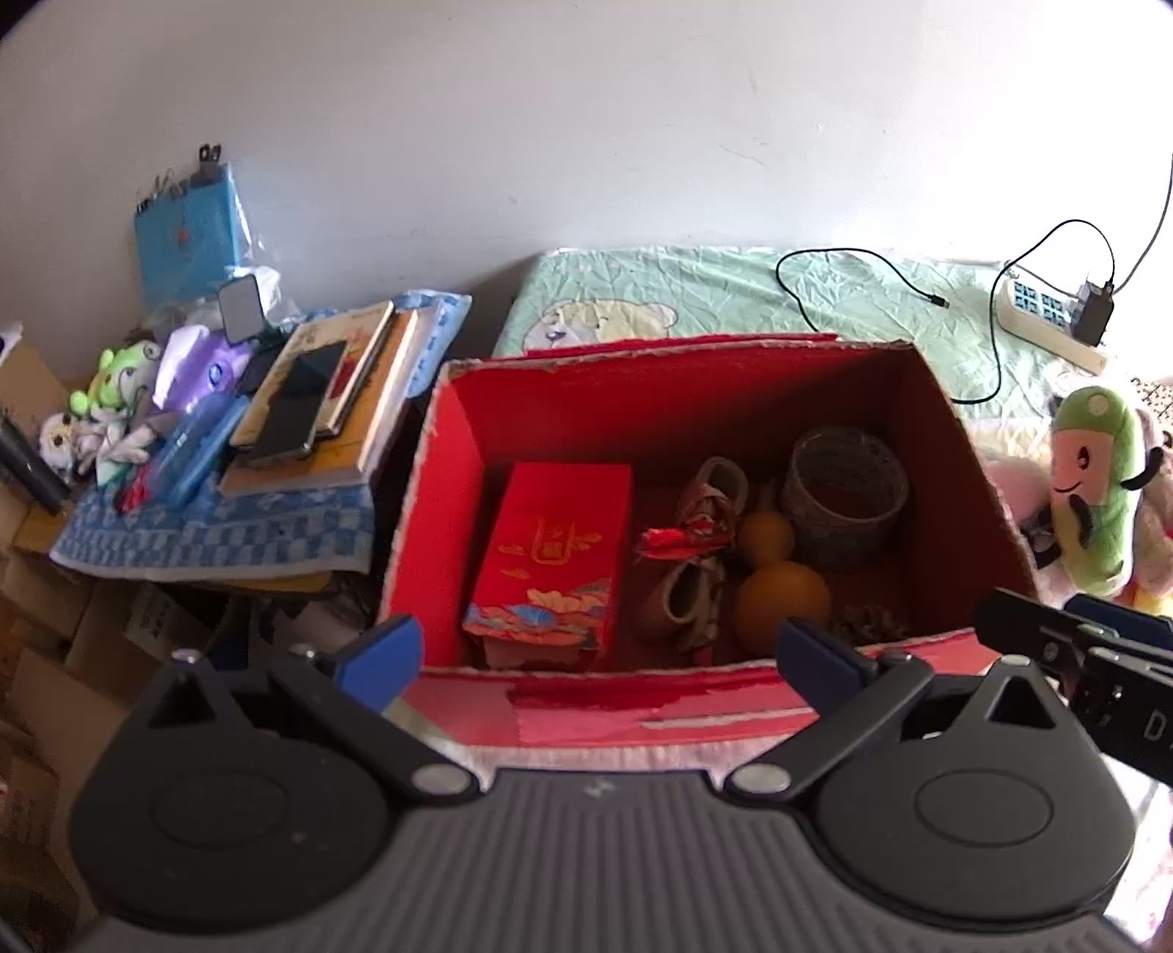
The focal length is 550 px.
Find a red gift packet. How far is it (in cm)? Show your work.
Pixel: (550, 557)
Opposite edges: (484, 554), (620, 577)
Apparent size = sqrt((620 - 484)^2 + (577 - 554)^2) = 138 px
Physical size: about 8.5 cm
Depth = focal length * physical size / apparent size = 550 * 8.5 / 138 = 33.9 cm
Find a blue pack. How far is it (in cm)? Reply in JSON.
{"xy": [190, 234], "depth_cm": 57.2}
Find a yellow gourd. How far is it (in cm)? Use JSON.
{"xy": [781, 579], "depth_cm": 29.3}
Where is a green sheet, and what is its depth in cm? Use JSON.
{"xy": [733, 293], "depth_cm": 57.6}
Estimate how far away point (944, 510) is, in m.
0.276
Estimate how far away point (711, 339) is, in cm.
31.0
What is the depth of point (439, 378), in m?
0.307
